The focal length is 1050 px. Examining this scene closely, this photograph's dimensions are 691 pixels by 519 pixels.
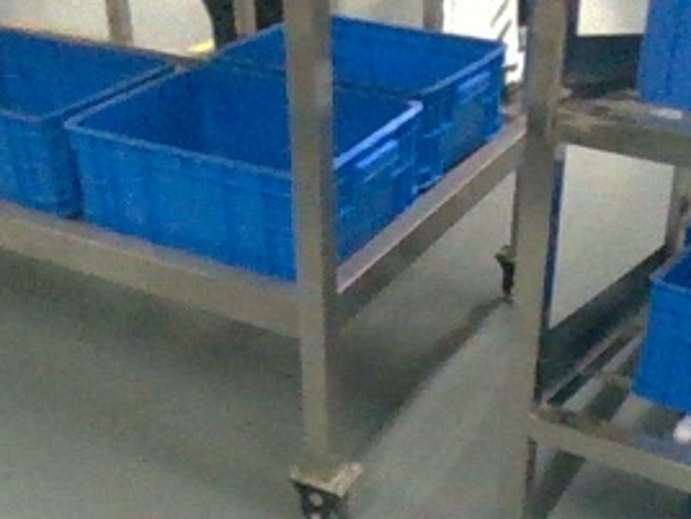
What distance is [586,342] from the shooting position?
1.532 meters

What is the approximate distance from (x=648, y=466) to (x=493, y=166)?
2.204 feet

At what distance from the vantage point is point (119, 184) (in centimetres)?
150.4

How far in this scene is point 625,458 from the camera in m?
1.264

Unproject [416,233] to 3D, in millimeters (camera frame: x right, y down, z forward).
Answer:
(106, -36, 1547)

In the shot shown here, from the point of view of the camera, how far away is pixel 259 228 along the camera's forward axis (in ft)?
4.603

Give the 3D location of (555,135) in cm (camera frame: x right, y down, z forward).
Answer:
(23.1, -13.5, 114.0)

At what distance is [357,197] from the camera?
1428 mm

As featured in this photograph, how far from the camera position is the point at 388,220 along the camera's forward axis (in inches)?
60.68

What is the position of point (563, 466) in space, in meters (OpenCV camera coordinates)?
(0.348, 0.331, 1.629)

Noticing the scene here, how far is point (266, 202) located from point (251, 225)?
0.166ft

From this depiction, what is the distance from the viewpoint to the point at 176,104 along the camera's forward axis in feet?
5.679

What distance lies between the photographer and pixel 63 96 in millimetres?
1928

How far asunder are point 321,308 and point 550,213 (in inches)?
12.78

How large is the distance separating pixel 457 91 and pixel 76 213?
62.0 cm

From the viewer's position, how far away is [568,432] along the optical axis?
50.91 inches
